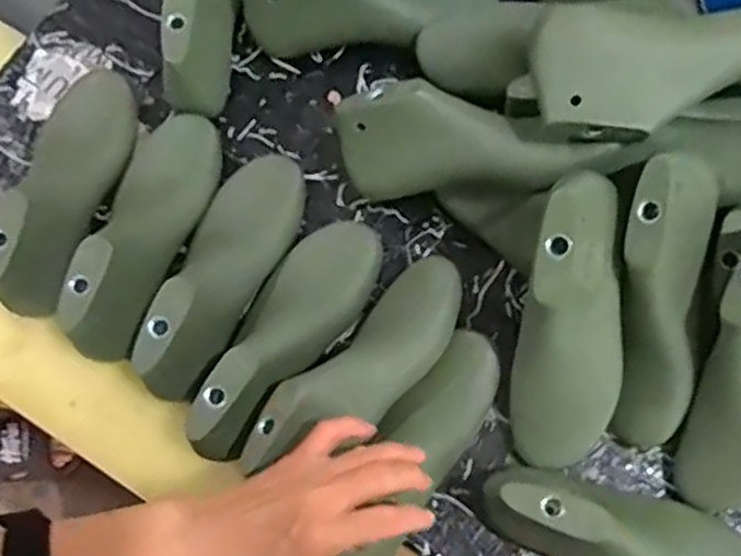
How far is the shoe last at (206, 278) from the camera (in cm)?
53.8
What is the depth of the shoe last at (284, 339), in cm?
52.8
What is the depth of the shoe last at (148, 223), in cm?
55.0
